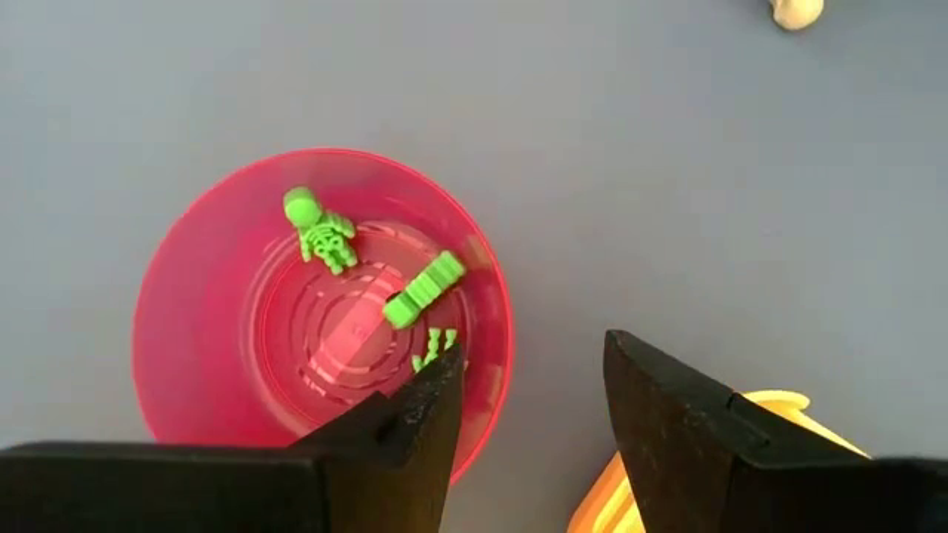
How far off is the pink bowl located at (194, 298) from the hand's fingertips? Round it.

12 cm.

